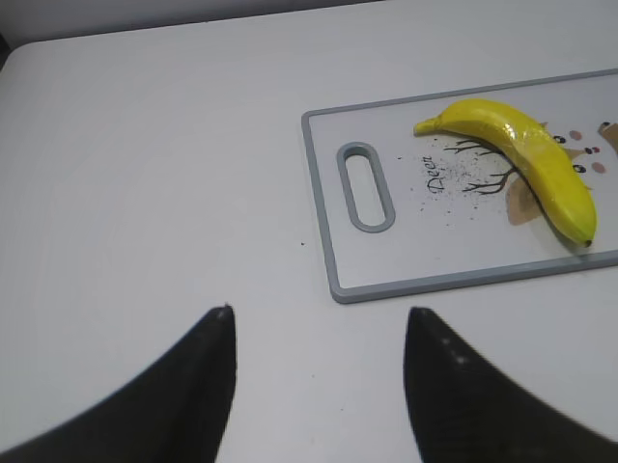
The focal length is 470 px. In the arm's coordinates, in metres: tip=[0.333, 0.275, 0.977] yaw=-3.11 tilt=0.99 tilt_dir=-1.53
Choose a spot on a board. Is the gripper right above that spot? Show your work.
Board: pixel (333, 261)
Spot straight below the gripper: below the image
Offset right in the image ≈ 0.012 m
Offset up in the image ≈ 0.159 m
Image right, in the arm's axes = (cos(yaw), sin(yaw)) = (cos(-3.11), sin(-3.11)) = (-1.000, -0.032)
Image up, in the arm's axes = (-sin(yaw), cos(yaw)) = (0.032, -1.000)
Move = offset right * image right + offset up * image up = 0.012 * (-1.000, -0.032) + 0.159 * (0.032, -1.000) = (-0.007, -0.159) m
Target = tip + move = (0.333, 0.275) + (-0.007, -0.159) = (0.326, 0.116) m
Length of the move = sqrt((-0.007)^2 + (-0.159)^2) = 0.159 m
Lined up (within 0.02 m)? 0.159 >= 0.02, so no
